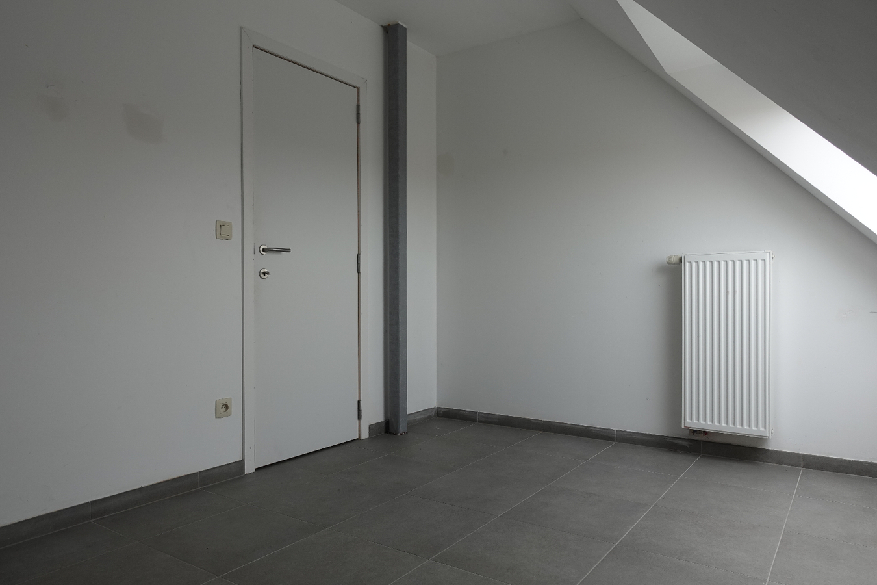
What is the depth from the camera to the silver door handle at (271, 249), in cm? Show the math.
Edge pixels: (258, 249), (291, 249)
True size across the line of sight: about 16.1 cm
Size in the image = 291 - 258 = 33 px
Focal length: about 580 px
Depth = focal length * true size / size in the image = 580 * 16.1 / 33 = 283.0 cm
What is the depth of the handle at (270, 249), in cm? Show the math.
Edge pixels: (258, 250), (291, 250)
True size across the line of sight: about 16.1 cm
Size in the image = 291 - 258 = 33 px
Depth = focal length * true size / size in the image = 580 * 16.1 / 33 = 283.0 cm
